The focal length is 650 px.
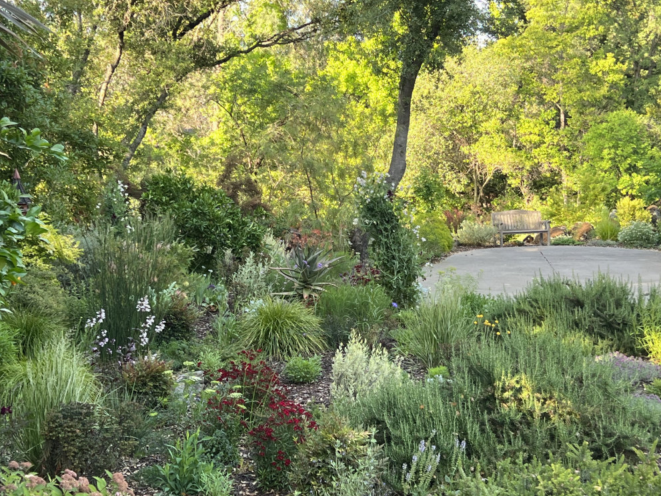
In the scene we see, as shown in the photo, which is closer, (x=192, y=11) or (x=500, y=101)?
(x=192, y=11)

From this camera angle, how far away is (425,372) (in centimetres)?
553

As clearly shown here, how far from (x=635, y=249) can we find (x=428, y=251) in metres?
4.70

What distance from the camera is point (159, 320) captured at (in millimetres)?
5941

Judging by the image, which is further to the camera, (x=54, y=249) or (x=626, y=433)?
(x=54, y=249)

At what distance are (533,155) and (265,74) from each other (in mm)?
9374

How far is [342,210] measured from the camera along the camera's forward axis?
1354 centimetres

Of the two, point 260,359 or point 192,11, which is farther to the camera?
point 192,11

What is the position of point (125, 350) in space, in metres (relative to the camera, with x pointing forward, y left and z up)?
(5.36, 1.72, -0.85)

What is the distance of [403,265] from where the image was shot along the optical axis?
7201 mm

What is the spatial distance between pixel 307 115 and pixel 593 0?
10.4 meters

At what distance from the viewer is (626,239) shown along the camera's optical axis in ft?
52.9

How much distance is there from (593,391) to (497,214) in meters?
13.6

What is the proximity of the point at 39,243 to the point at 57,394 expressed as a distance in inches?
79.4

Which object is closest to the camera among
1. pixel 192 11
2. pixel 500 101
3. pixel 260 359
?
pixel 260 359

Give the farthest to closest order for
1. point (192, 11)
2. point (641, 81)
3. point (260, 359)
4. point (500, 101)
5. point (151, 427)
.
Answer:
point (641, 81)
point (500, 101)
point (192, 11)
point (260, 359)
point (151, 427)

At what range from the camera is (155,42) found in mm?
13084

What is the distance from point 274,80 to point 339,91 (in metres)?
3.47

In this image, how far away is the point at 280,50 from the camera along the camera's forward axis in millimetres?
20061

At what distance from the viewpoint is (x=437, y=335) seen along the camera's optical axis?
5947 millimetres

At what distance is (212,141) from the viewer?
2088 cm

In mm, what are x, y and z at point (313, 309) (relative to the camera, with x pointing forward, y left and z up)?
(6922, 181, -655)

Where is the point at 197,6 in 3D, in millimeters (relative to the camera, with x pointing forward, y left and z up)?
(13330, 2808, 5089)
